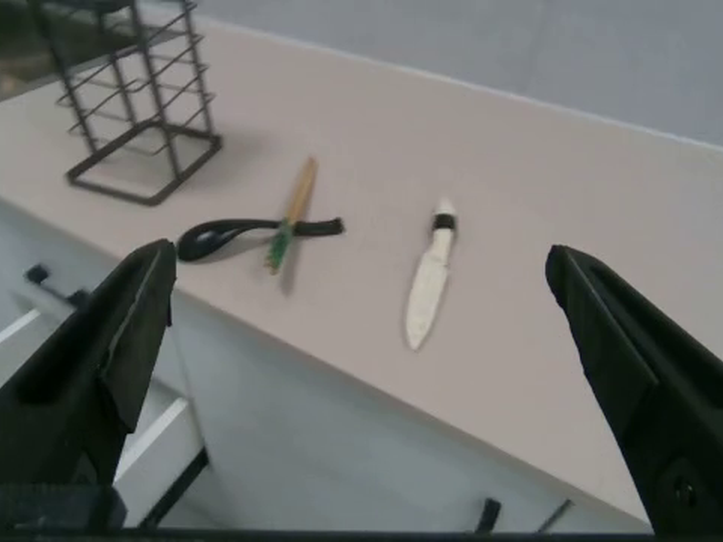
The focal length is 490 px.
range to point (612, 80):
29.6 inches.
range to point (532, 456):
14.1 inches.
range to point (603, 172):
27.3 inches.
range to point (79, 265):
20.7 inches.
range to point (698, 381):
3.6 inches.
range to point (473, 288):
18.8 inches.
range to point (393, 304):
17.7 inches.
point (393, 304) ↔ point (79, 265) distance:
13.8 inches.
